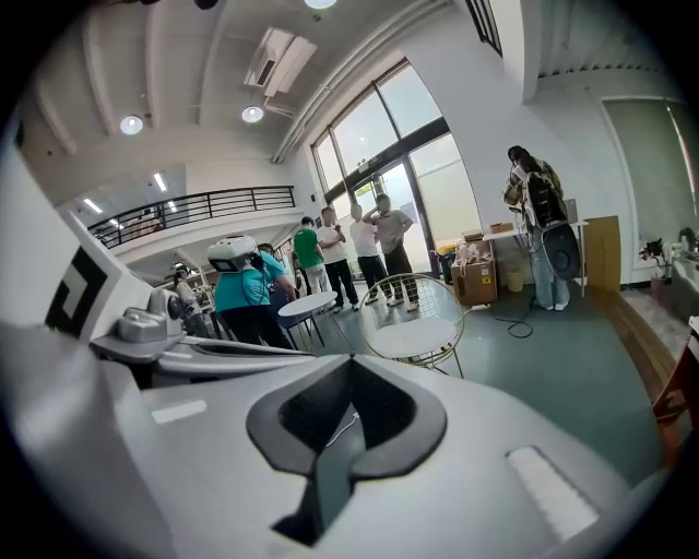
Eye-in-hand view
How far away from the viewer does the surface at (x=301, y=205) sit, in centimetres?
484.9 centimetres
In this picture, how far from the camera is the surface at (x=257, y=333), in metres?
1.161 metres
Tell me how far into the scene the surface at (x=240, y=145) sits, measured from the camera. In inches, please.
147.3 inches
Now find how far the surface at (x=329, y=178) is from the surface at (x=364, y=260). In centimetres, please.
314.4 centimetres
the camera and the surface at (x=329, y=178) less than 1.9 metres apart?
no
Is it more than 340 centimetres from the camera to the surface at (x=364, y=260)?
no
